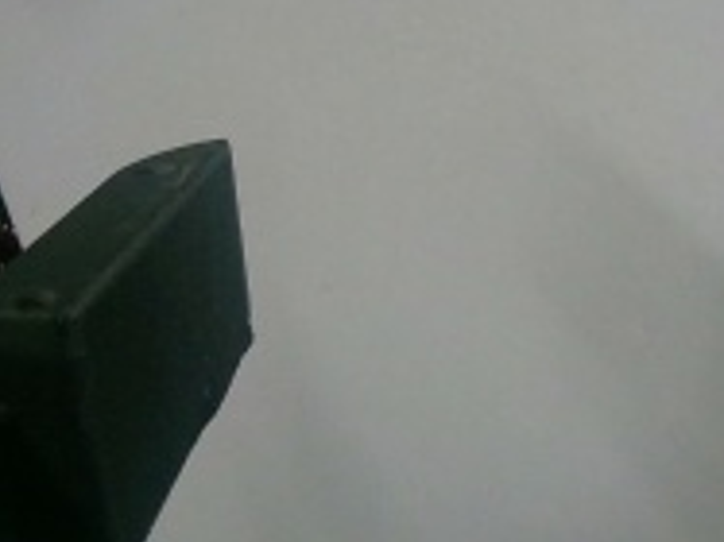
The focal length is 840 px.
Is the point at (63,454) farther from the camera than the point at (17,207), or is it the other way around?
The point at (17,207).
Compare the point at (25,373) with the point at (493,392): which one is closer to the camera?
The point at (25,373).
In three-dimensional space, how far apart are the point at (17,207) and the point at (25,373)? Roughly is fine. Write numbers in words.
One hundred eighty millimetres.
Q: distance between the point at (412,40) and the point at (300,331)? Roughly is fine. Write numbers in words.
Seventy-four millimetres.
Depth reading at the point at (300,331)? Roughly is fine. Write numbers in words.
One hundred seventy-six millimetres.
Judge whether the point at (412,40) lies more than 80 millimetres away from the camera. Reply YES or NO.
YES.
